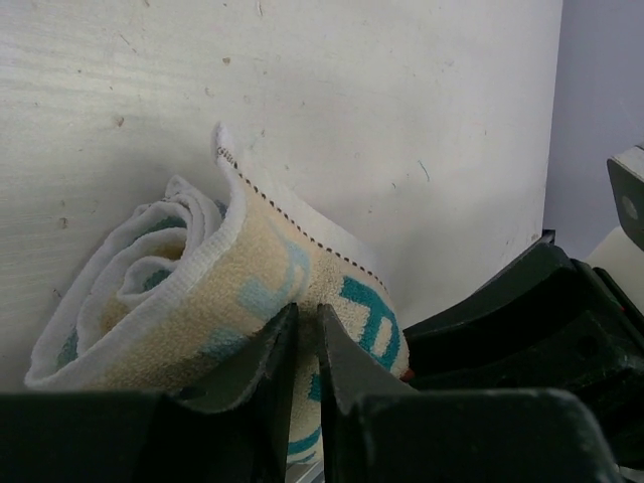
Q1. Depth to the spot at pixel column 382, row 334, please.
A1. 6.3 inches

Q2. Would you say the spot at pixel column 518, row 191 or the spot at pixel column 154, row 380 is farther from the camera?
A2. the spot at pixel column 518, row 191

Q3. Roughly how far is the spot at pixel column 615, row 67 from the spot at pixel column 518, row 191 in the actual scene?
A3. 11.2 inches

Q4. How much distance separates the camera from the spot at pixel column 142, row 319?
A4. 3.6 inches

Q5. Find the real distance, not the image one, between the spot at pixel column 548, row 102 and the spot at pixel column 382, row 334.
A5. 22.3 inches

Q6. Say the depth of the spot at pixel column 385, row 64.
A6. 9.3 inches

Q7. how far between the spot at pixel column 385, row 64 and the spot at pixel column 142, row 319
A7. 8.2 inches

